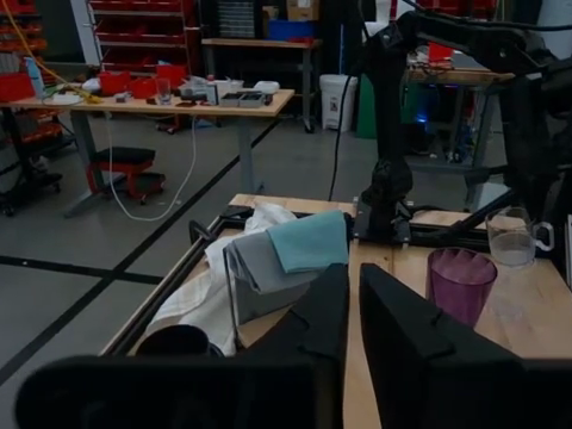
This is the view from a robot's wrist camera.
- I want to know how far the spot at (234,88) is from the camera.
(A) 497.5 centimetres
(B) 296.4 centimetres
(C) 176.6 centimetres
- B
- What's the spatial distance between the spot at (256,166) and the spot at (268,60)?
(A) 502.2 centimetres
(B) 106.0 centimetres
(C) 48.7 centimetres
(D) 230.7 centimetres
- D
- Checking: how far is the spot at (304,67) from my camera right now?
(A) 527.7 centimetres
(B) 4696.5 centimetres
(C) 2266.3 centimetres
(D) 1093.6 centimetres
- A
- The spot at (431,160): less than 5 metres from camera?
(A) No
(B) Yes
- B
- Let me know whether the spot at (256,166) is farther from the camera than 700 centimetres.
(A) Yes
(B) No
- B
